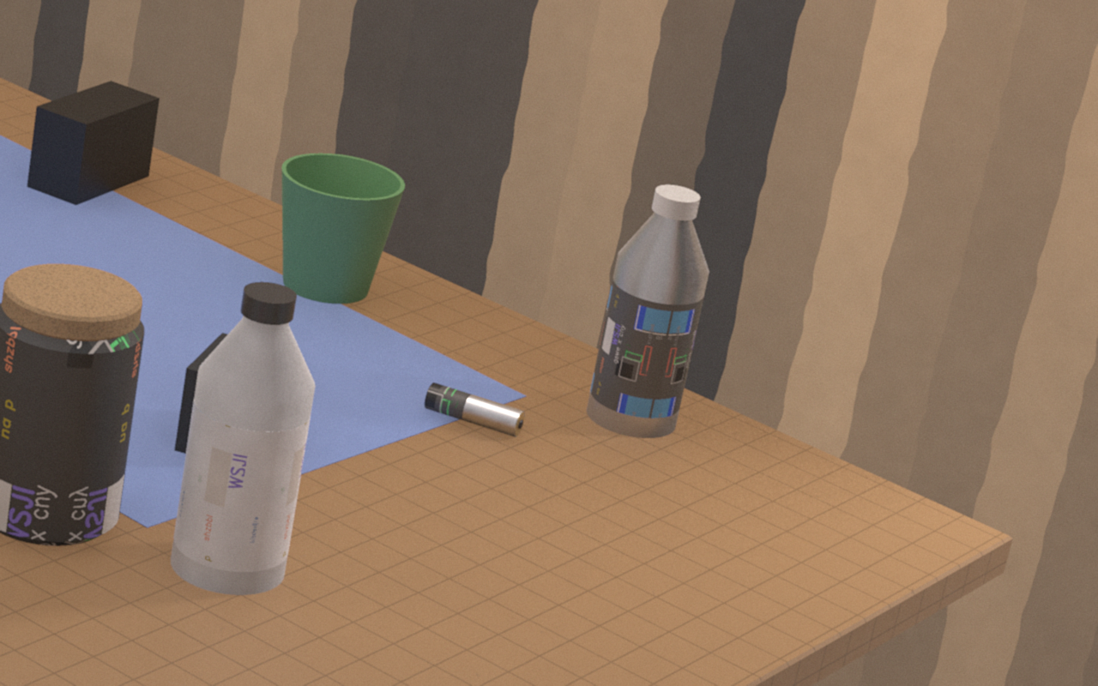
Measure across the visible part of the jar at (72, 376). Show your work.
True size ≈ 16.1 cm
Endpoints: (72, 264), (72, 544)
Size in the image = 544 - 264 = 280 px
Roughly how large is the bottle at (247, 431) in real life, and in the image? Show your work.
True size ≈ 18.1 cm
Endpoints: (222, 592), (271, 283)
Size in the image = √((271 - 222)² + (592 - 283)²) = 313 px
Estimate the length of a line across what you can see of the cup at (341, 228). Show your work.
True size ≈ 7.5 cm
Endpoints: (282, 228), (389, 228)
Size in the image = 389 - 282 = 107 px
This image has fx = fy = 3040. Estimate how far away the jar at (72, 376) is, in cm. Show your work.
Depth = focal length · true size / size in the image = 3040 · 16.1 / 280 = 174.8 cm
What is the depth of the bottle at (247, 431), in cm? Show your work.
Depth = focal length · true size / size in the image = 3040 · 18.1 / 313 = 175.8 cm
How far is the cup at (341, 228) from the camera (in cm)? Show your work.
Depth = focal length · true size / size in the image = 3040 · 7.5 / 107 = 213.1 cm
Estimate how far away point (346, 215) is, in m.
2.117
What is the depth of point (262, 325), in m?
1.694
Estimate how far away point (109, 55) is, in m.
2.732
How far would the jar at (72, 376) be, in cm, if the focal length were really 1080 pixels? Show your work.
Depth = focal length · true size / size in the image = 1080 · 16.1 / 280 = 62.1 cm
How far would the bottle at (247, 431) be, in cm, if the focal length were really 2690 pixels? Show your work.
Depth = focal length · true size / size in the image = 2690 · 18.1 / 313 = 155.6 cm
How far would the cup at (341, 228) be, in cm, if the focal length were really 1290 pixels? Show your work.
Depth = focal length · true size / size in the image = 1290 · 7.5 / 107 = 90.4 cm
